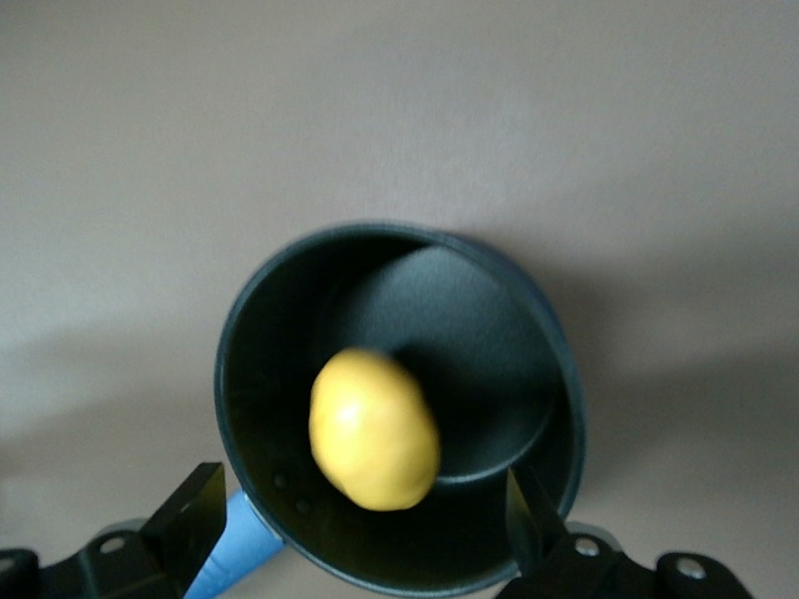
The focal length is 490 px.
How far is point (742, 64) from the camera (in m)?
0.218
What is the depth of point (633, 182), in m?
0.240
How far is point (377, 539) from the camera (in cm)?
25.6
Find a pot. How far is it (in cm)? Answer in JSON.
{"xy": [236, 362], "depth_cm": 25.5}
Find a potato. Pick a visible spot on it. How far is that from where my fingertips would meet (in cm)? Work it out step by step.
Where the fingertips would meet: at (370, 477), depth ≈ 16.4 cm
Potato: at (376, 429), depth ≈ 23.6 cm
Ahead = object depth - fingertip depth = 23.6 - 16.4 = 7.2 cm
Right of the fingertips ≈ -0.2 cm
Down from the fingertips ≈ 0.3 cm
Distance = √(ahead² + right² + down²) = √(7.2² + (-0.2)² + 0.3²) = 7.2 cm
